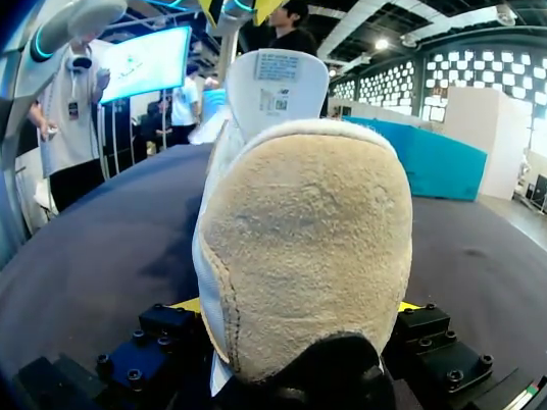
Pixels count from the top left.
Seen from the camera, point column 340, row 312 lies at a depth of 5 cm.
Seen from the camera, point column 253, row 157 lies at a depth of 6 cm.
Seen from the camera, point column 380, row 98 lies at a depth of 619 cm.
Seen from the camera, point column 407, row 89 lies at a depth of 517 cm.
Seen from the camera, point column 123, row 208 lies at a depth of 27 cm.
